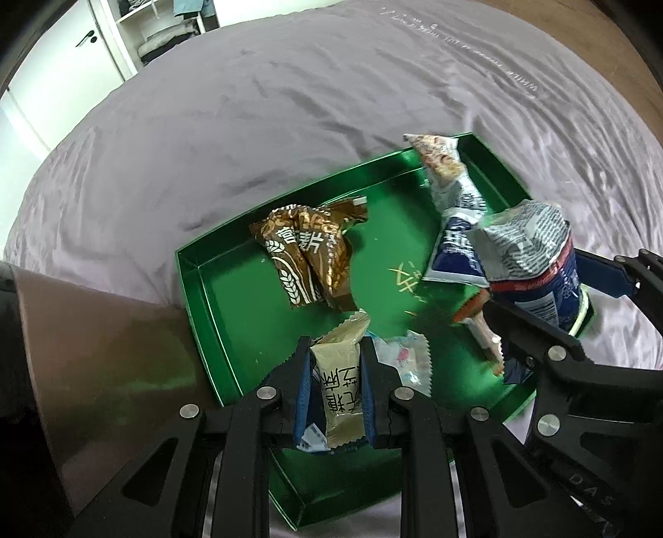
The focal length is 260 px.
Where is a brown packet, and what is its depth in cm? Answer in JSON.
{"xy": [306, 256], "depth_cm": 14.7}
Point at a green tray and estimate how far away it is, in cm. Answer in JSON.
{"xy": [194, 264], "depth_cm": 18.7}
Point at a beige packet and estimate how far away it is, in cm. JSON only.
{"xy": [341, 389], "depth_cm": 10.0}
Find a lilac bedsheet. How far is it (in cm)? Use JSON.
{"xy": [290, 104], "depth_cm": 23.4}
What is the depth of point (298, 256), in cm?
14.3
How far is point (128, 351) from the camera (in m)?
0.086
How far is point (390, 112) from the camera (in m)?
0.223
